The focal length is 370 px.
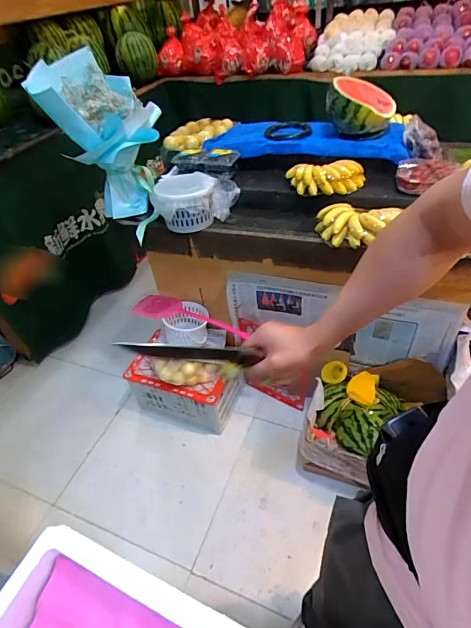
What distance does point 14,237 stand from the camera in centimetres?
180.5

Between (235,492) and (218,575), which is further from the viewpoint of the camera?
(235,492)

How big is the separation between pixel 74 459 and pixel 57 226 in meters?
1.21

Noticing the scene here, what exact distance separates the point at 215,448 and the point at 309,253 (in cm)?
93.7

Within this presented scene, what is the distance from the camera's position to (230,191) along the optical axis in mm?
1182

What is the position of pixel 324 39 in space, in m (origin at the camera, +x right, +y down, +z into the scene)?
(0.517, -1.591, 2.141)

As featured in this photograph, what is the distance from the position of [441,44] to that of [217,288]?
1.81m

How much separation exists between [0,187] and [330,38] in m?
1.95

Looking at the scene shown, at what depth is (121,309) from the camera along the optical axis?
2178mm

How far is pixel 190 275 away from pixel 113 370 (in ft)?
2.69

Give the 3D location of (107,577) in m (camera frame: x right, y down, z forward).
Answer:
(-0.135, 0.278, 0.390)

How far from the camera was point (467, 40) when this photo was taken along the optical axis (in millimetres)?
1899

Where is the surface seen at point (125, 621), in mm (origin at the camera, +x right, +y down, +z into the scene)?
(-113, 317, 381)

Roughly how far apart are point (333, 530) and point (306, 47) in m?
2.52

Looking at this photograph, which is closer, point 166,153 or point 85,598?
point 85,598

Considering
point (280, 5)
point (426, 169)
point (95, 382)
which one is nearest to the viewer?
point (426, 169)

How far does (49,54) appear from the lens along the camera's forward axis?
2.14 m

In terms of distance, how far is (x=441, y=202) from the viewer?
1.312 ft

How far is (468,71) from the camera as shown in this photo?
189.7cm

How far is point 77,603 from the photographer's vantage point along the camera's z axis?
405 millimetres

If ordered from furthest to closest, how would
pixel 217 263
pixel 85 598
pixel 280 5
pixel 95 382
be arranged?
pixel 280 5, pixel 95 382, pixel 217 263, pixel 85 598

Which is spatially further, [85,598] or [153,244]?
[153,244]

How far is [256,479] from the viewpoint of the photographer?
1.41 m
